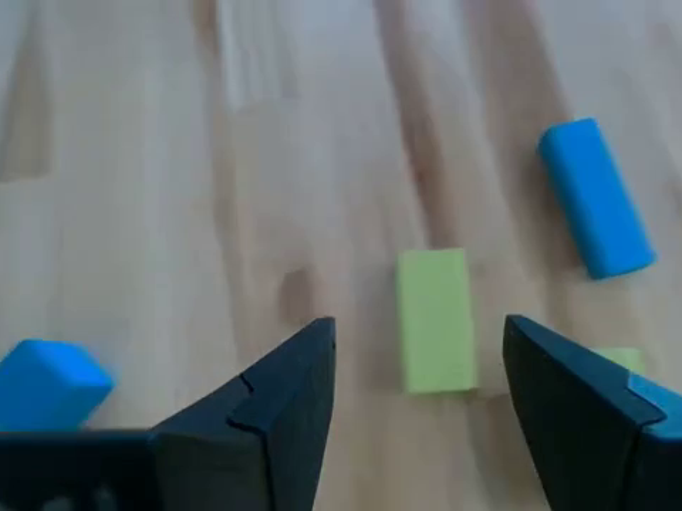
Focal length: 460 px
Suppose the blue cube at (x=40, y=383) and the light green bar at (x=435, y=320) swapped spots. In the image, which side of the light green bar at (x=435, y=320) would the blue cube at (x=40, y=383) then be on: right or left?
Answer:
right
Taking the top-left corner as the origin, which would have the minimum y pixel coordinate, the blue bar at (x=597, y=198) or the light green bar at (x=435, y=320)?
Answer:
the blue bar
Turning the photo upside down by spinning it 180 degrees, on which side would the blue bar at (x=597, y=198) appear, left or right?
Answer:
left
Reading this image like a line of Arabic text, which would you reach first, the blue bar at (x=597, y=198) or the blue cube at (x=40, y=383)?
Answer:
the blue bar
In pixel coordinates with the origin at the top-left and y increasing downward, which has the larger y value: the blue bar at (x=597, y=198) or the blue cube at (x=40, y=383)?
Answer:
the blue cube
